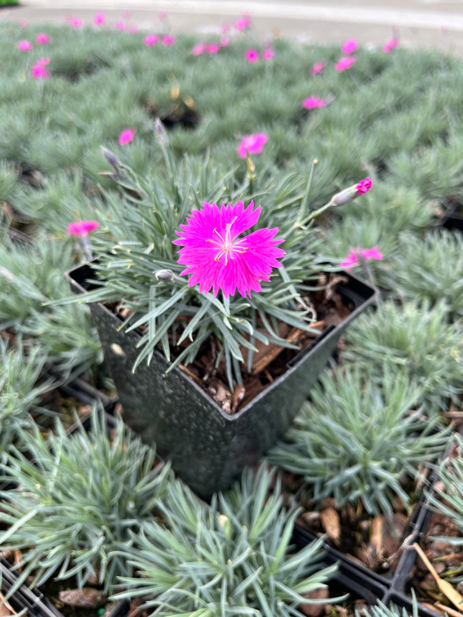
How much is the width of the pink flower at (227,250)? Use millimeters.
The pink flower at (227,250) measures 40 millimeters across.
